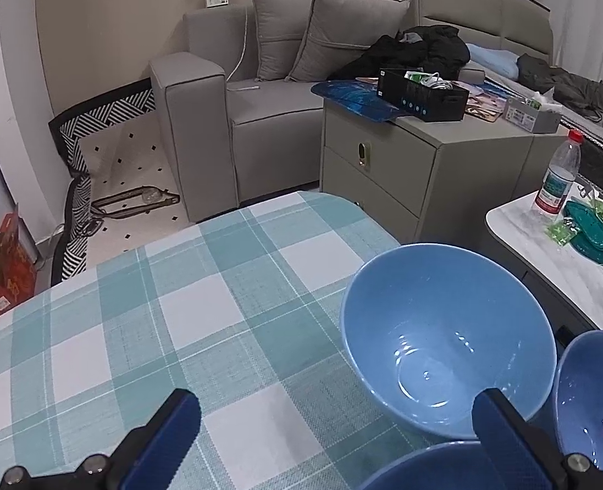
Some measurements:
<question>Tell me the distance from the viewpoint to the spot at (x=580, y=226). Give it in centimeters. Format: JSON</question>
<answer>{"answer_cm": 58.5}</answer>
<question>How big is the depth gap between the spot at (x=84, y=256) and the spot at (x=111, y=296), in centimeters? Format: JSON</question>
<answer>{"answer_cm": 71.8}</answer>
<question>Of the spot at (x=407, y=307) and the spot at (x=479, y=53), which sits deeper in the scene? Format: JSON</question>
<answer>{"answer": "spot at (x=479, y=53)"}</answer>
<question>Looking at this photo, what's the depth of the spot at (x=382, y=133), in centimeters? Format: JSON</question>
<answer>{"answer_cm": 69.5}</answer>
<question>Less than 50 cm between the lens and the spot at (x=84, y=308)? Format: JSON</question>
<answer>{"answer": true}</answer>
